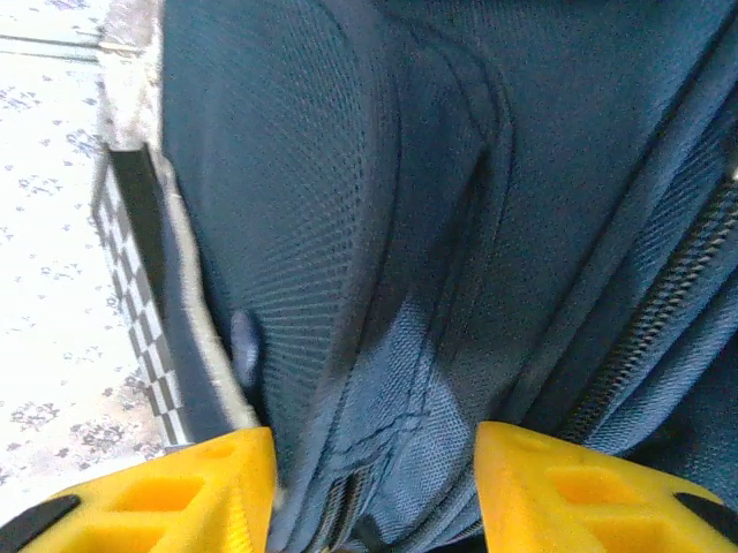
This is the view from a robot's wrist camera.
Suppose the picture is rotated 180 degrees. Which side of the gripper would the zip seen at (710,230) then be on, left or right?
left
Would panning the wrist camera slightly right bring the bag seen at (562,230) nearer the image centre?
yes
